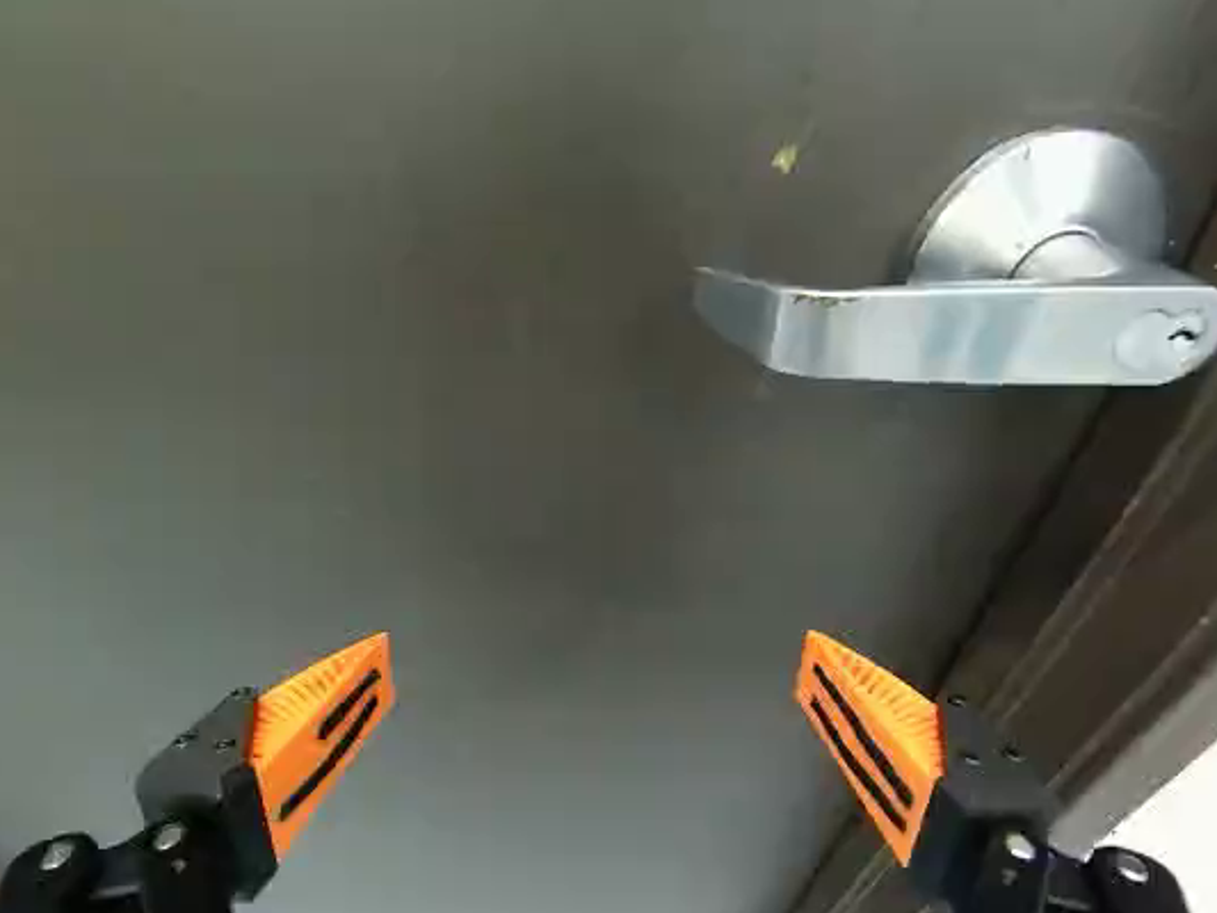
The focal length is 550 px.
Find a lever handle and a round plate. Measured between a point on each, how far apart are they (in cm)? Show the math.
Lever handle: pixel (998, 252), depth ≈ 18.2 cm
Round plate: pixel (1049, 183), depth ≈ 17.4 cm
Offset across the image ≈ 2.3 cm
Depth offset = 18.2 - 17.4 = 0.8 cm
Distance = sqrt(offset across the image^2 + depth offset^2) = sqrt(2.3^2 + 0.8^2) = 2.4 cm
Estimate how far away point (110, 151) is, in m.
0.182
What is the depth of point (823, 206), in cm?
18.7
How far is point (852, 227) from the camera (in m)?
0.191
